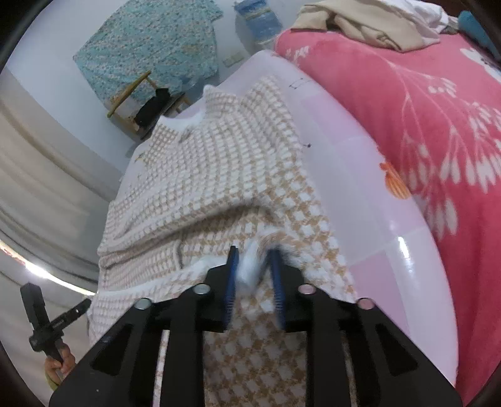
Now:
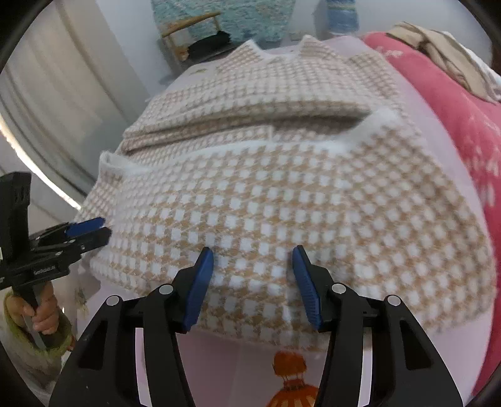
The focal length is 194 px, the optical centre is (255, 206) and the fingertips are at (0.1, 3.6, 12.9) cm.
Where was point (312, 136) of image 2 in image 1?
[211, 238]
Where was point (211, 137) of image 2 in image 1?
[147, 258]
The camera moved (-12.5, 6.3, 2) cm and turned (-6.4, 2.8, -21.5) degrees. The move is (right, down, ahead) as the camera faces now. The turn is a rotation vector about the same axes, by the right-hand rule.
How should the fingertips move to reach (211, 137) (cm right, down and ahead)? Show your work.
In image 1: (147, 258)
Lens distortion: too large to triangulate
Estimated depth ≈ 21.1 cm
Right of the camera ≈ -5.2 cm
Down from the camera ≈ -8.0 cm
Offset = (right, down, depth) − fingertips = (-5.2, -8.0, 21.1) − (0.1, 3.6, 12.9) = (-5.3, -11.6, 8.2) cm
Would closing now pinch that exact spot? no
